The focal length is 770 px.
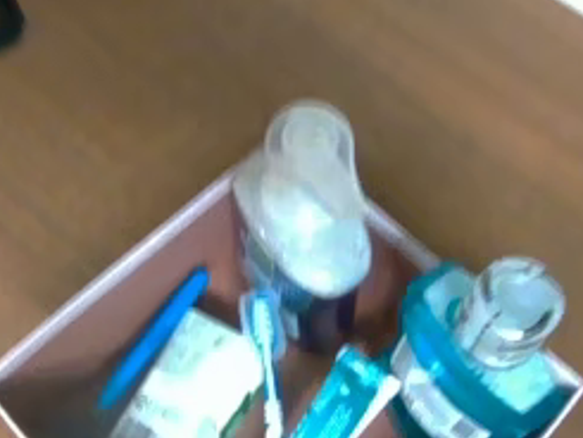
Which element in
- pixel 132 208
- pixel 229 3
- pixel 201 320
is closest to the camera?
pixel 201 320

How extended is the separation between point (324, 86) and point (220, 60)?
0.250 feet

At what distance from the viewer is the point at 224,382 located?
1.316 feet

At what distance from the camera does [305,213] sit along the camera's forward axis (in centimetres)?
34.1

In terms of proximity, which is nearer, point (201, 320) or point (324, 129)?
point (324, 129)

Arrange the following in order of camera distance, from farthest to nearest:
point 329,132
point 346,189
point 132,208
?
point 132,208, point 346,189, point 329,132

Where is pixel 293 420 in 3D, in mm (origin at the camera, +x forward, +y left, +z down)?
(422, -1, 110)

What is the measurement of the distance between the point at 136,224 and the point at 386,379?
0.187 metres

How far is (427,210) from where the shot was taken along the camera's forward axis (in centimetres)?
49.5

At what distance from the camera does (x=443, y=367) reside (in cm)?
32.0

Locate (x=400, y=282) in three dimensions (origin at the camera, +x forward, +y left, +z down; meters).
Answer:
(0.408, -0.057, 0.033)

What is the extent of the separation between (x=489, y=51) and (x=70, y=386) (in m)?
0.370

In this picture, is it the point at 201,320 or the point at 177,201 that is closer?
the point at 201,320

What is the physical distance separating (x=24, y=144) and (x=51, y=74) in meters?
0.059

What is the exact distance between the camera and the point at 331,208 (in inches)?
13.46

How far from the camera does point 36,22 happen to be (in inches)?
21.75

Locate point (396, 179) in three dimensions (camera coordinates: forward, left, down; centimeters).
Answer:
(50.5, -6.7, -2.5)

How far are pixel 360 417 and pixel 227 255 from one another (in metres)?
0.120

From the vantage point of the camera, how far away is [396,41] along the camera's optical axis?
1.846ft

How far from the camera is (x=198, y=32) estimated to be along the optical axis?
0.557m

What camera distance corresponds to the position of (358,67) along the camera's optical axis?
21.63 inches

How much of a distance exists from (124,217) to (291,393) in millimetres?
151

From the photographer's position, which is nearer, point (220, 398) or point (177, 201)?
point (220, 398)
